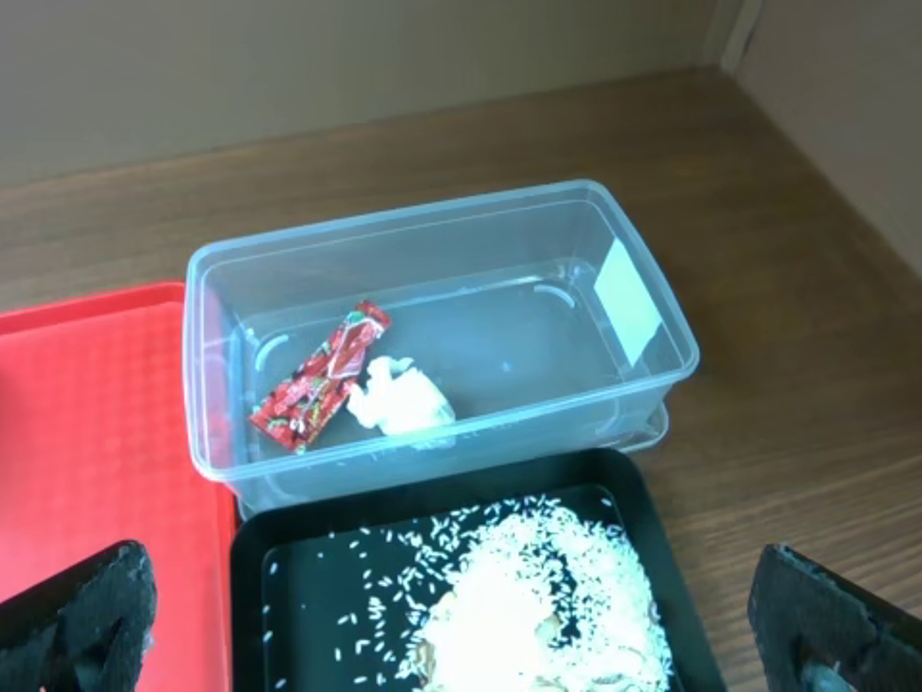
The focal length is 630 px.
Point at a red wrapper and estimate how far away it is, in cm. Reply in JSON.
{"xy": [300, 404], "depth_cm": 46.1}
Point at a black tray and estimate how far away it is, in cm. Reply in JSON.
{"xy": [292, 602], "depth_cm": 39.9}
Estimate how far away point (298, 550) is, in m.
0.418
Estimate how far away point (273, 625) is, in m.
0.391
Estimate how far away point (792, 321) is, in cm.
53.4
